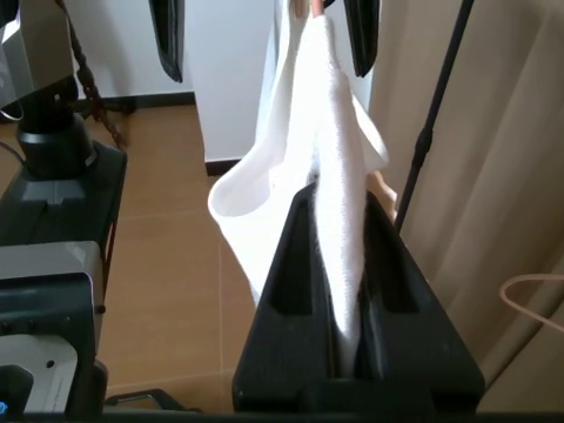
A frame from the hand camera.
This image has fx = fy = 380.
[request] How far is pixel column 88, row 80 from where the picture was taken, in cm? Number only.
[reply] 195.2
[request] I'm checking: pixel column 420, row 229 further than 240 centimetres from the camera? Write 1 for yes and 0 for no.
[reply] 0
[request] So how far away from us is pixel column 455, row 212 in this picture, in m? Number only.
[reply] 1.049
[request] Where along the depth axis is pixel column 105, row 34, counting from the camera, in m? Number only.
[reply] 1.974
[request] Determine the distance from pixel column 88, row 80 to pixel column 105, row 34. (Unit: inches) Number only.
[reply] 10.1
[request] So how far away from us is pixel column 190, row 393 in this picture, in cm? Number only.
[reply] 115.0
